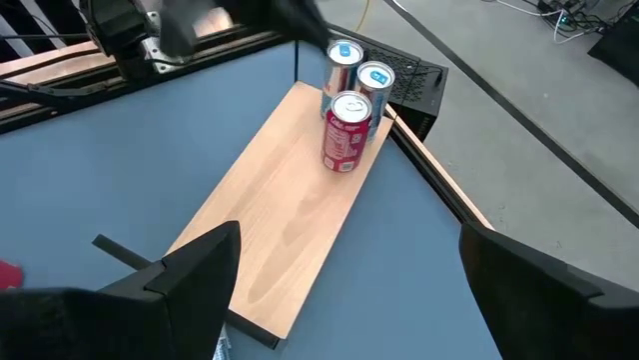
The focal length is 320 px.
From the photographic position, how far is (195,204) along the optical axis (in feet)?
1.71

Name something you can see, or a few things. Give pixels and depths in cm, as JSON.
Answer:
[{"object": "red can", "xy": [345, 132], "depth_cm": 43.4}, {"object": "shelf", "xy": [290, 220], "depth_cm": 47.4}]

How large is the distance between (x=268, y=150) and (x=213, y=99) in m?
0.20

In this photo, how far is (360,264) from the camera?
49.9cm

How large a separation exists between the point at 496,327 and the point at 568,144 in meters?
2.02

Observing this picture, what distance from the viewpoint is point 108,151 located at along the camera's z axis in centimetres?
55.8

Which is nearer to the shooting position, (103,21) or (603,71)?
(103,21)

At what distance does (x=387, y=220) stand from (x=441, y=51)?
180.1cm

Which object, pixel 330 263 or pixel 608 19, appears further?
pixel 608 19

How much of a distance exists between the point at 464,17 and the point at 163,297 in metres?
2.64

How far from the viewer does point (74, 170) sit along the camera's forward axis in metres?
0.54

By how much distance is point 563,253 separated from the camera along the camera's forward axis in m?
1.34

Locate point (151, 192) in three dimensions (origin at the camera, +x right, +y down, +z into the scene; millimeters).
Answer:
(-283, 19, 526)

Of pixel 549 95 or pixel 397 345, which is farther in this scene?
pixel 549 95

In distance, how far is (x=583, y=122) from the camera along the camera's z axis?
1.76 meters

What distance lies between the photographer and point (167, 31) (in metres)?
0.22

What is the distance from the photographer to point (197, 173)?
55.1 centimetres

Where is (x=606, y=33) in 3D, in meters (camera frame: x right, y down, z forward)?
(1.830, -0.952, 2.057)
